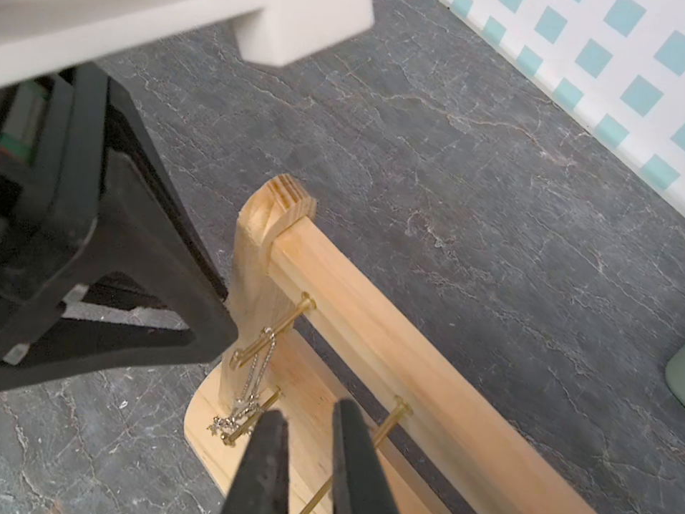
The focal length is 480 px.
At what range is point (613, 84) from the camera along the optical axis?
1.727 feet

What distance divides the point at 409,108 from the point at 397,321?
37.5 centimetres

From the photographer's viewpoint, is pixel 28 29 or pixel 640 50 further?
pixel 640 50

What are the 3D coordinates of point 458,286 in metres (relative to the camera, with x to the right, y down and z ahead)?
(0.089, 0.018, 0.394)

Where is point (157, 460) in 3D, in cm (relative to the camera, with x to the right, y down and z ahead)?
(-10.8, 10.7, 29.0)

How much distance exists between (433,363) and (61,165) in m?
0.110

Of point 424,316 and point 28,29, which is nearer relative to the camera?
point 28,29

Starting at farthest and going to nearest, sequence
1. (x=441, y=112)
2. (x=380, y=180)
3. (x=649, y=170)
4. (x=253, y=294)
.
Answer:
(x=649, y=170) → (x=441, y=112) → (x=380, y=180) → (x=253, y=294)

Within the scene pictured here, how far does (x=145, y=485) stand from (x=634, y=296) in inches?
15.36

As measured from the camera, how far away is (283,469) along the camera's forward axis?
8.3 cm

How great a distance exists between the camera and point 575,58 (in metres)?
0.544

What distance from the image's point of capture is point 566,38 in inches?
21.37

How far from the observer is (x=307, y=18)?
83 mm

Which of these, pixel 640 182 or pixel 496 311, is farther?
pixel 640 182

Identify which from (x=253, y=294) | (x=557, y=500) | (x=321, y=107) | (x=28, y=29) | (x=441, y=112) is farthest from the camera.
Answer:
(x=441, y=112)

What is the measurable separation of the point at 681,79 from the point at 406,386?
0.493m

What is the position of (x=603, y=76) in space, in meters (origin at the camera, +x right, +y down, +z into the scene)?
(0.286, -0.189, 0.531)

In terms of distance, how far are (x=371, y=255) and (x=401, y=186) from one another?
7.7 centimetres

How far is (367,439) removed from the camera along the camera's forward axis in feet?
0.290

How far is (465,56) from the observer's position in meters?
0.551

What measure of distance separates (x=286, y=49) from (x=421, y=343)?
0.308 ft

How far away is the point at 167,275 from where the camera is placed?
4.81 inches

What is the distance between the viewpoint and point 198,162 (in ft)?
1.305
